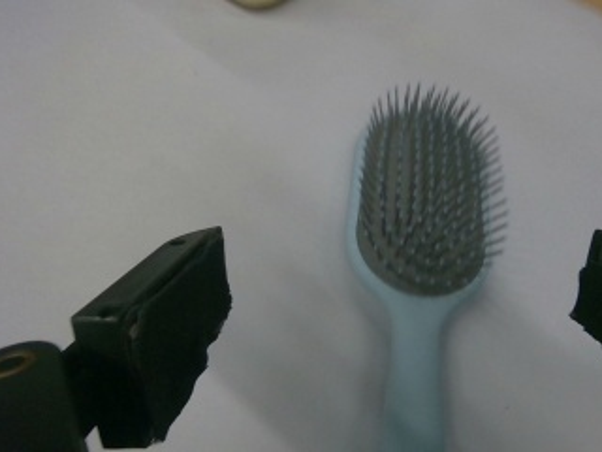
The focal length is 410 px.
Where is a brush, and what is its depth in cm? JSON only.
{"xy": [426, 219], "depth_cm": 18.8}
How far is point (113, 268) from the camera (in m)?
0.187
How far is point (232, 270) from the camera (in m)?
0.193
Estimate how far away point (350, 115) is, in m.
0.248
